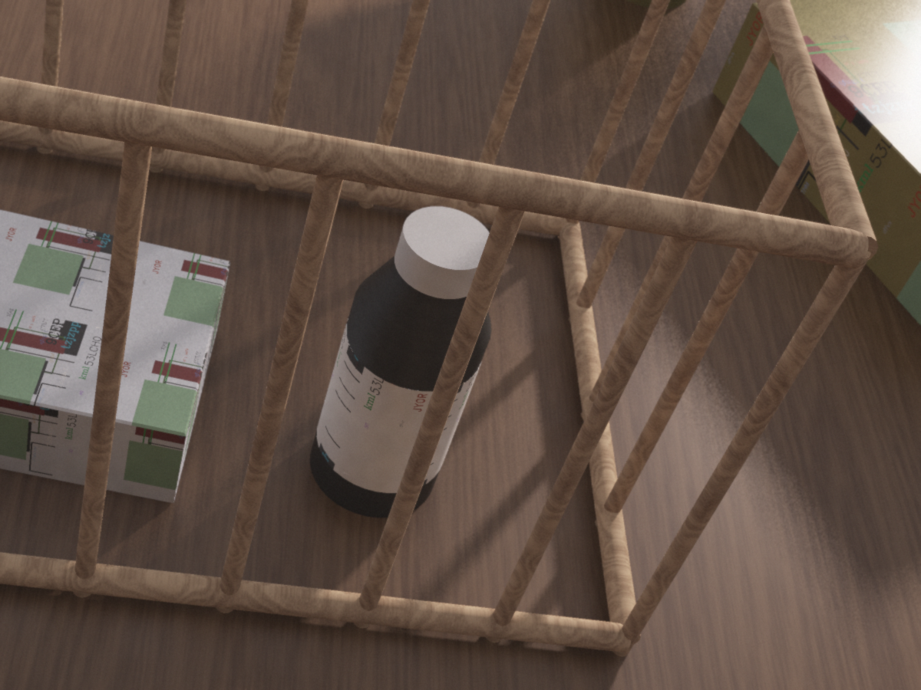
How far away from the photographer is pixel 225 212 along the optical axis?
2.053 feet

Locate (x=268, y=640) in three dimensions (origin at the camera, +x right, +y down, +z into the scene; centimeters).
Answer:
(-6.4, 9.8, 48.4)

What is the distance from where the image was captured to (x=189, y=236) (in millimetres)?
610

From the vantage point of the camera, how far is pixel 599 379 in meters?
0.579

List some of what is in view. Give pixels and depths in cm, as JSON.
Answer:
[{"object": "bottle", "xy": [397, 363], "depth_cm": 47.5}]

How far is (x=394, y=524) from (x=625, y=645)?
0.106 m

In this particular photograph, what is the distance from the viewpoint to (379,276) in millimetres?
480

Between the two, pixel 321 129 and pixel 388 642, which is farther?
pixel 321 129

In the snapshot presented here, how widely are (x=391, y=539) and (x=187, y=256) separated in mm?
150

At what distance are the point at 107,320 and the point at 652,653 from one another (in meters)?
0.240

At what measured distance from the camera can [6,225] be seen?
53.3cm

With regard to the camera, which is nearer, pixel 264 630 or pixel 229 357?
pixel 264 630

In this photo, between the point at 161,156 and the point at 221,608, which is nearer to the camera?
the point at 221,608

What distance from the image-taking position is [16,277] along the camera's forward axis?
516 mm

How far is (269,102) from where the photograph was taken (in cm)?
68.8

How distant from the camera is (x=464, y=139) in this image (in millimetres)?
706

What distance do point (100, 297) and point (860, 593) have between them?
1.015 feet

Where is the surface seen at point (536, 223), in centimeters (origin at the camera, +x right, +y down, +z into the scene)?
(3.4, -5.5, 66.0)
